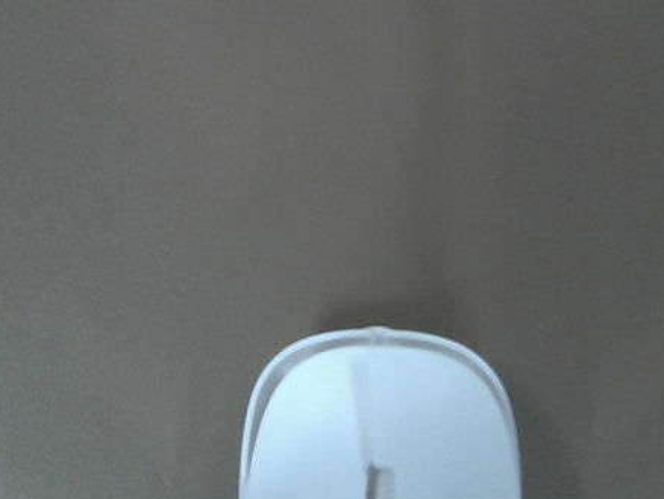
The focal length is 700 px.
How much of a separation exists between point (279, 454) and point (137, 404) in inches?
1.61

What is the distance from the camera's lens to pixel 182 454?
16.3 centimetres

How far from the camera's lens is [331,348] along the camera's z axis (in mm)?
148

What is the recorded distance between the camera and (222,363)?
160mm

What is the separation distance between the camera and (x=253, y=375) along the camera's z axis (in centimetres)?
16.0

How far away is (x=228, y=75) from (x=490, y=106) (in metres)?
0.057

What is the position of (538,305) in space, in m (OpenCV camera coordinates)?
(0.046, 0.012, 0.156)

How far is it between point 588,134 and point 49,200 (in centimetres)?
12.0

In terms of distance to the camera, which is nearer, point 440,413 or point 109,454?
point 440,413

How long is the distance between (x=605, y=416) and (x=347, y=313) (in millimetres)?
62

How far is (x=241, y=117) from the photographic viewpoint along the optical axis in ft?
0.502

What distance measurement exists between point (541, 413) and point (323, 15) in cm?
10.0

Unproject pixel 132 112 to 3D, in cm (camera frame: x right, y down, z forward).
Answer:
(-4.4, -3.0, 15.4)

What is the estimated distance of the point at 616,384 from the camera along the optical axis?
0.518ft

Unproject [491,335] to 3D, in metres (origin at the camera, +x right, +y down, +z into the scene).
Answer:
(0.036, 0.019, 0.157)

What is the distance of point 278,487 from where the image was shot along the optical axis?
0.458ft

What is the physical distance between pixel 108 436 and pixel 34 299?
0.036 meters

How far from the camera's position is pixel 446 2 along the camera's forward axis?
148mm

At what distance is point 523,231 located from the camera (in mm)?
154

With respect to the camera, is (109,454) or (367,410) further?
(109,454)
